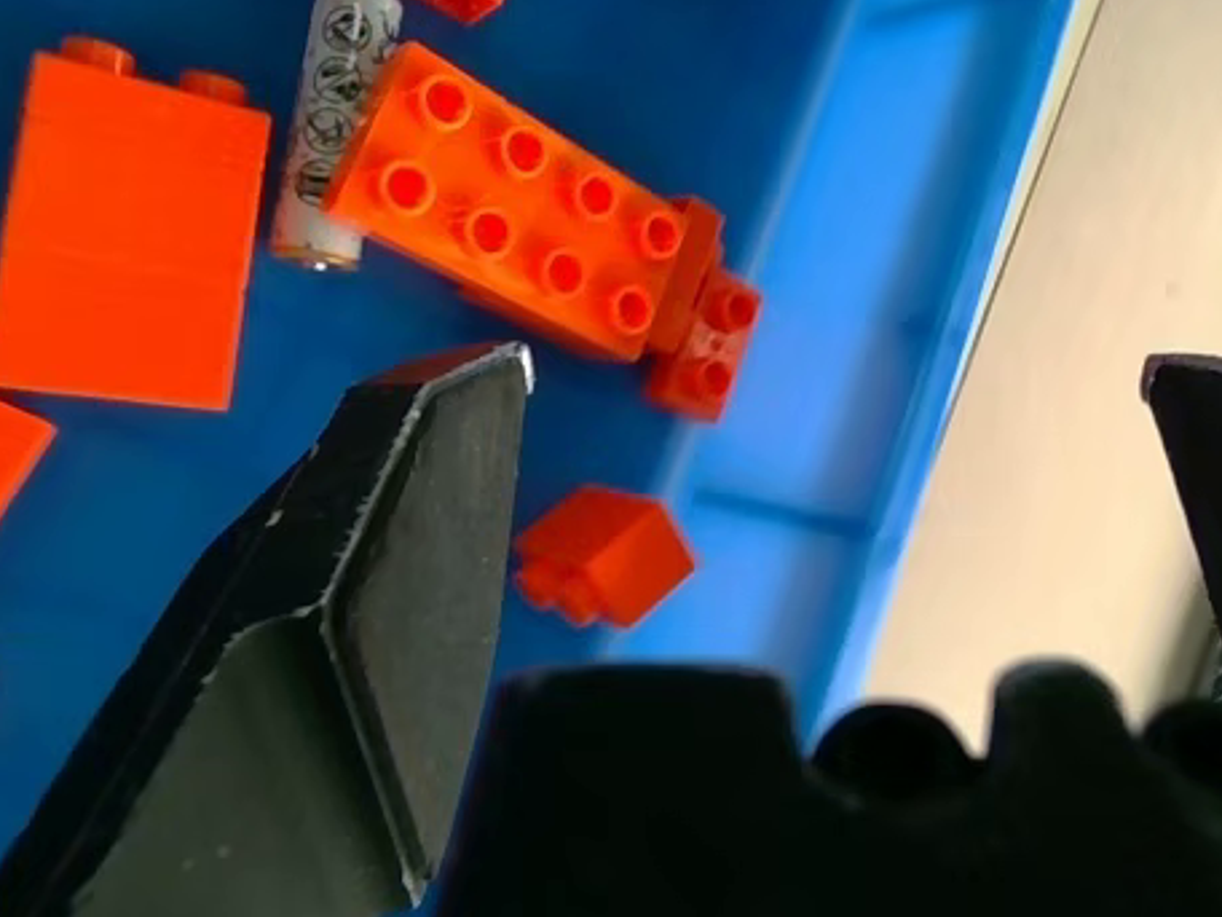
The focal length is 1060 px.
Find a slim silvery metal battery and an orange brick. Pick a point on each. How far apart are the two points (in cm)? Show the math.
Slim silvery metal battery: at (355, 22), depth ≈ 15.8 cm
Orange brick: at (454, 178), depth ≈ 16.1 cm
Gap in the image plane ≈ 2.7 cm
Depth gap = 16.1 − 15.8 = 0.3 cm
Total distance = √(gap in the image plane² + depth gap²) = √(2.7² + 0.3²) = 2.7 cm
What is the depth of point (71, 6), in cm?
15.0
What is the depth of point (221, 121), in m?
0.149
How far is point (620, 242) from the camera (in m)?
0.181
